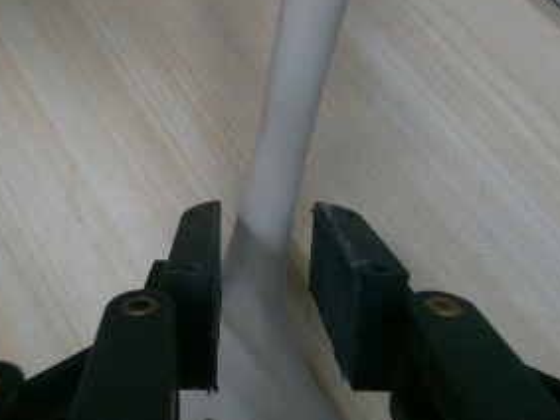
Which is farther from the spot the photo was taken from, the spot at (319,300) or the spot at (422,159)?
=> The spot at (422,159).
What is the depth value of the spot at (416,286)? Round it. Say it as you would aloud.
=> Twelve centimetres.
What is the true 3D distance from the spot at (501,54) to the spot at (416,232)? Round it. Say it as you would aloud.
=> Six centimetres.
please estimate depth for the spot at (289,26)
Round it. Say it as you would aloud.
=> Eleven centimetres.
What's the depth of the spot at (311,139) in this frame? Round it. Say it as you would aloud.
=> Thirteen centimetres.
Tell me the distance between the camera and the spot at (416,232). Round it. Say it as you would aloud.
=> Thirteen centimetres.
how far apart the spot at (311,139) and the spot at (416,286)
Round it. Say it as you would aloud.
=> Five centimetres.
